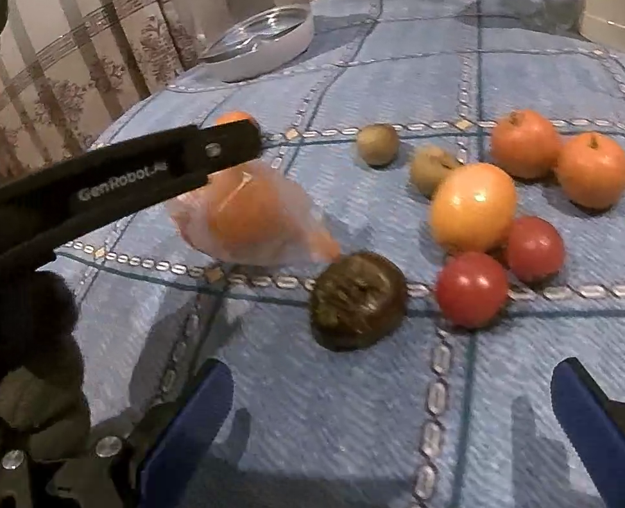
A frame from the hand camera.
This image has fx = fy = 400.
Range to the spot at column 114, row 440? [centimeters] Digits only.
7.2

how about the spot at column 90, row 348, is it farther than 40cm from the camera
no

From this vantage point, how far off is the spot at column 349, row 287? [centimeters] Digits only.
15.9

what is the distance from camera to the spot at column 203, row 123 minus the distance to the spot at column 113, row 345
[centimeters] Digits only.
15.1

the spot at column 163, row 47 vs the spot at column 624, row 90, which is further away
spot at column 163, row 47

